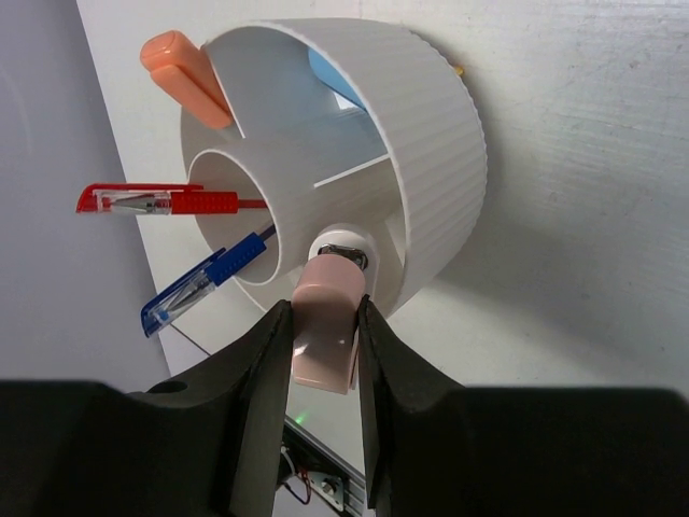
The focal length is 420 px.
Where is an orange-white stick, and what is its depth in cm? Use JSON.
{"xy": [183, 59], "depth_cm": 17.1}
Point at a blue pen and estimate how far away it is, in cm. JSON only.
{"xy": [199, 285], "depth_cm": 18.8}
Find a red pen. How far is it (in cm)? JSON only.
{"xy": [162, 201], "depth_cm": 18.3}
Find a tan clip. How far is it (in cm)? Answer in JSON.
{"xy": [321, 339], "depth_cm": 14.2}
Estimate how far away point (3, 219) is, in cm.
47.9
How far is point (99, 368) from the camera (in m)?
0.643
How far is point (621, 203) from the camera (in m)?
0.188
